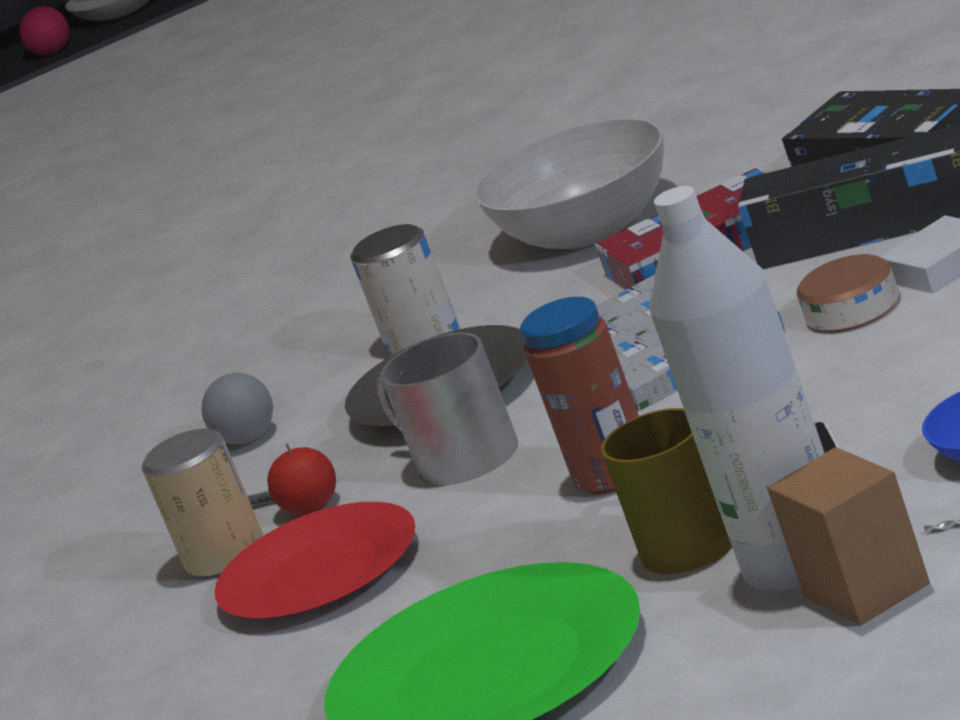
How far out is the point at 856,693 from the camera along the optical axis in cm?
221.2

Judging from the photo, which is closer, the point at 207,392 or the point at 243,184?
the point at 207,392

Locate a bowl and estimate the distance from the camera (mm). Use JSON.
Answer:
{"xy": [572, 175], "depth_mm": 3216}

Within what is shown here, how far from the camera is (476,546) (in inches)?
102.91

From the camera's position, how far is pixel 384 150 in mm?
3578

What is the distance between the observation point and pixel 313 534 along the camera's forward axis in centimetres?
271.8

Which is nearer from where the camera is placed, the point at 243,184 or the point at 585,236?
the point at 585,236

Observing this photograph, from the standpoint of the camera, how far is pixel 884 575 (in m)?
2.29

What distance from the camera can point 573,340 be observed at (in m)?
2.56

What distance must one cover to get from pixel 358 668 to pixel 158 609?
309mm

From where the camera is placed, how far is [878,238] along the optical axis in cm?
288.9

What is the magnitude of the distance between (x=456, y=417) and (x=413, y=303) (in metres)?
0.30

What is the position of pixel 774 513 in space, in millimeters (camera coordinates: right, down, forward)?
(217, 113, 2349)

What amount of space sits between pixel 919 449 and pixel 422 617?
41.3 cm

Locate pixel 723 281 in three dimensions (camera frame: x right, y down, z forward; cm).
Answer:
(17.5, -5.6, 228.7)

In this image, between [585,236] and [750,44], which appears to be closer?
[585,236]

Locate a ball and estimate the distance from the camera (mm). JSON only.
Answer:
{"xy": [237, 407], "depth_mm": 2926}

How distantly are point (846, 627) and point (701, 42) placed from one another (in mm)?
1361

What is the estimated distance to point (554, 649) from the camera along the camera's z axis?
7.892 ft
